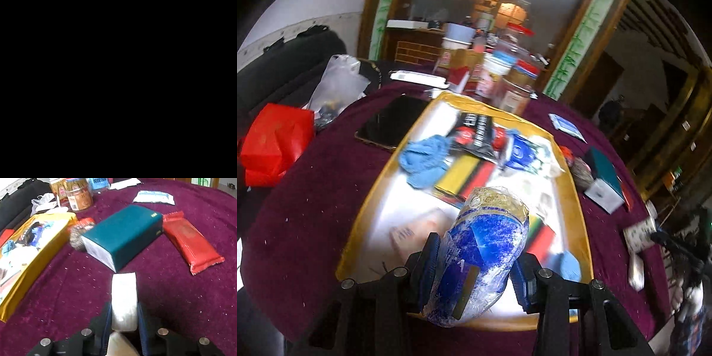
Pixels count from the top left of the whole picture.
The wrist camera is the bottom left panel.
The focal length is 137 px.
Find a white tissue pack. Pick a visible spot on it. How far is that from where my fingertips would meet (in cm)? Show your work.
Where the fingertips would meet: at (125, 307), depth ≈ 12.9 cm
White tissue pack: at (124, 299), depth ≈ 11.7 cm
Forward = object depth - fingertip depth = 11.7 - 12.9 = -1.2 cm
Right of the fingertips ≈ -0.1 cm
Down from the fingertips ≈ -1.0 cm
Distance = √(forward² + right² + down²) = √((-1.2)² + (-0.1)² + (-1.0)²) = 1.6 cm
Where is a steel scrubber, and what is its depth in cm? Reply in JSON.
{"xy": [78, 235], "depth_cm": 25.5}
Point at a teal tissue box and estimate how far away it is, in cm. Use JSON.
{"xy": [125, 233], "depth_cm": 21.9}
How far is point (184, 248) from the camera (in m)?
0.227
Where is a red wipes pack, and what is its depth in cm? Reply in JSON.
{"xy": [191, 244], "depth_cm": 22.9}
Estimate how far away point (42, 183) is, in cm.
110.9
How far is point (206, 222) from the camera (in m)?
0.311
